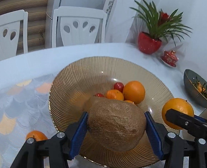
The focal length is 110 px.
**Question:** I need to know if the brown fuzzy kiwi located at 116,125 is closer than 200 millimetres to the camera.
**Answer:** yes

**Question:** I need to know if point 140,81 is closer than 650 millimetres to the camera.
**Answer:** yes

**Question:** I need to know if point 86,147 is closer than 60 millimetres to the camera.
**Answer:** no

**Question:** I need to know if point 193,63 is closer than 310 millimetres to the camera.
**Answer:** no

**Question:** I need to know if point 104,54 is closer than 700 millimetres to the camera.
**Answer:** yes

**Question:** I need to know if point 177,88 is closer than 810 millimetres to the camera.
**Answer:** yes

